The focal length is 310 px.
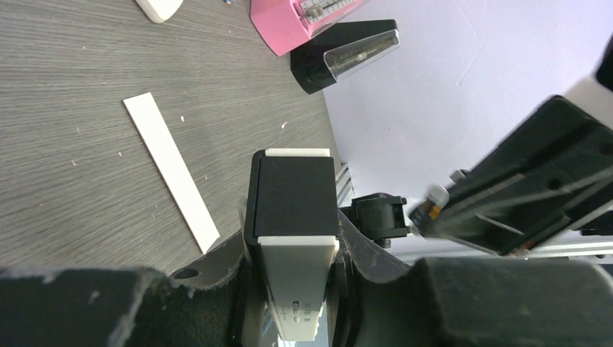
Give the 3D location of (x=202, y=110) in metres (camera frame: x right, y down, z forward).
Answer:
(-0.110, -0.067, 0.331)

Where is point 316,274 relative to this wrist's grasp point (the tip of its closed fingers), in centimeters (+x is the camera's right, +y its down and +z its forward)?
(0.6, 1.1, -5.8)

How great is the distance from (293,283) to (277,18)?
1.526 feet

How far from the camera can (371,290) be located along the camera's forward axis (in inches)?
2.58

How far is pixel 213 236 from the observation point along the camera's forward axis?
0.311 meters

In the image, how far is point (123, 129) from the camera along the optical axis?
0.785 ft

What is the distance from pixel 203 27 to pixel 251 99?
4.20 inches

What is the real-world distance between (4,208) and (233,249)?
159mm

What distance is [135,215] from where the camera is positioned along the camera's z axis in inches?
9.32

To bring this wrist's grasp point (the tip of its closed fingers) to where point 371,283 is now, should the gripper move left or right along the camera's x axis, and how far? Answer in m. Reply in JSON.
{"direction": "right", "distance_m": 0.017}

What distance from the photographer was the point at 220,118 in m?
0.359

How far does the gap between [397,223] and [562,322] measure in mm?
488

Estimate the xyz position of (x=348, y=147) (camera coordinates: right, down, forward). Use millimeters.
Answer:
(113, -72, 833)

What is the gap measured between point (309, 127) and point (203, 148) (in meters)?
0.337

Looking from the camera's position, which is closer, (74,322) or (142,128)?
(74,322)

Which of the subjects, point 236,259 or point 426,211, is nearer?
point 236,259

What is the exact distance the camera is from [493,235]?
222mm

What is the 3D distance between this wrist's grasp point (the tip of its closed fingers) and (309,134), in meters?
0.493

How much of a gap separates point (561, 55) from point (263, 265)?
0.820m

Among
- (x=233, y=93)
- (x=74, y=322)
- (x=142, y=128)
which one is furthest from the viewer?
(x=233, y=93)

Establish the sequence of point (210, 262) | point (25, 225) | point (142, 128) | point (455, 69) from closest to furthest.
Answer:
point (210, 262)
point (25, 225)
point (142, 128)
point (455, 69)

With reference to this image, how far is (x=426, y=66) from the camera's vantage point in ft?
2.359

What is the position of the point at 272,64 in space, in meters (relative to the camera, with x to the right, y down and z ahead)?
(-0.057, -0.181, 0.516)

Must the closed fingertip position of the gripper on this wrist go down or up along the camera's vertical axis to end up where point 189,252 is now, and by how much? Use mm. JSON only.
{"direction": "down", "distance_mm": 52}

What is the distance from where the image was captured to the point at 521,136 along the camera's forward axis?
0.201 meters

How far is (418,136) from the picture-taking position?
30.47 inches

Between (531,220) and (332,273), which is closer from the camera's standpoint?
(332,273)
